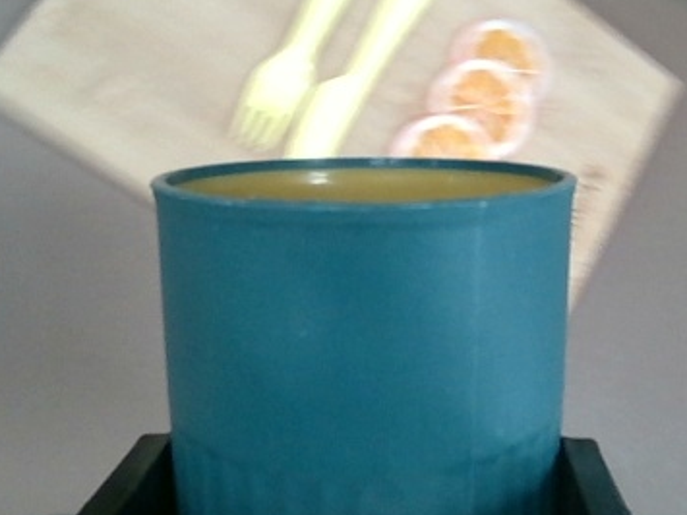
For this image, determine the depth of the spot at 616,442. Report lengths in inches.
It's roughly 17.8in from the lens.
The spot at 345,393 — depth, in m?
Maybe 0.115m.
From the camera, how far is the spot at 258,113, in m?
It's about 0.397m away.
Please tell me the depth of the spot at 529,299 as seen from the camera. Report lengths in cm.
Its depth is about 12.3cm.
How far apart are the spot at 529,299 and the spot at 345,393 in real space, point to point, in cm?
Roughly 3.4cm in a straight line.
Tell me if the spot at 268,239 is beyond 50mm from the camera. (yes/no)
yes
